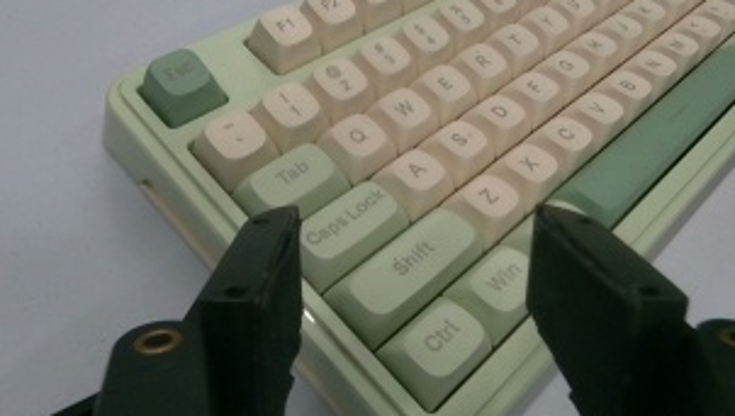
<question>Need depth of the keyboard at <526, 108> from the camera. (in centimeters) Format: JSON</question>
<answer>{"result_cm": 17.1}</answer>
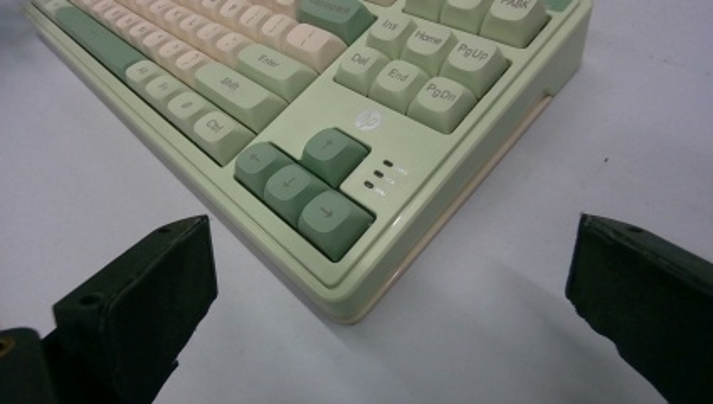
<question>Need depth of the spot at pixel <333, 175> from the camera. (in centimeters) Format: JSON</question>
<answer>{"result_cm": 12.4}</answer>
